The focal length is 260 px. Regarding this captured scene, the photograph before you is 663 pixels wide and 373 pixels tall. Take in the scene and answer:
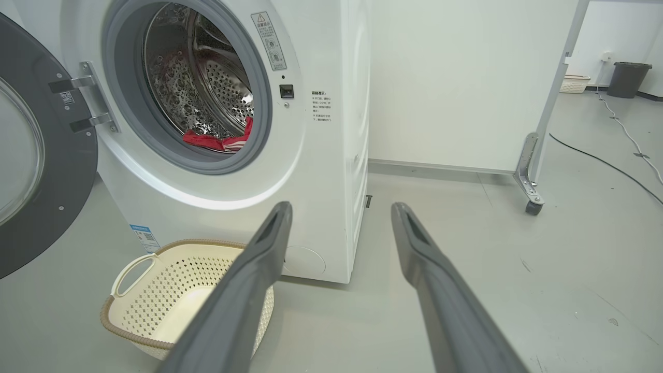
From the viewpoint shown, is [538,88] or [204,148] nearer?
[204,148]

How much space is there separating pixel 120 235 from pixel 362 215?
77.1cm

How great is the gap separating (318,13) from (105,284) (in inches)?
31.26

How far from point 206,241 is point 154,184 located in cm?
16.1

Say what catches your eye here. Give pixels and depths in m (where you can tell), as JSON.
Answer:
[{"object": "dark bin", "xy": [628, 79]}, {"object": "caster", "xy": [533, 207], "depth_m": 0.800}, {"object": "black cable", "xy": [606, 161]}, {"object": "plain white wall", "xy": [455, 77], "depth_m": 0.784}]

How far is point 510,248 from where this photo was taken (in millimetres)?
699

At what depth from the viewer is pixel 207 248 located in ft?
1.853

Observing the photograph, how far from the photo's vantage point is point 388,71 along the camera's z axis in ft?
2.694

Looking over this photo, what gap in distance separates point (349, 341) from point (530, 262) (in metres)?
0.524

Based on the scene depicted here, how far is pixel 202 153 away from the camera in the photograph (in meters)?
0.542

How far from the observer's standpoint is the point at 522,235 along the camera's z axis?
2.422 ft

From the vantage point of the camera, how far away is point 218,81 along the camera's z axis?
29.85 inches

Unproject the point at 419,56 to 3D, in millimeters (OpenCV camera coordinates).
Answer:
(274, -392, 774)

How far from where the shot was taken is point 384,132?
37.09 inches

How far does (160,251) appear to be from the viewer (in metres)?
0.536

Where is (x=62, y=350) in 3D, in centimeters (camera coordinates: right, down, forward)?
(-54.4, 33.9, 48.5)

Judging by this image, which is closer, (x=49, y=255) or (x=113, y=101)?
(x=113, y=101)
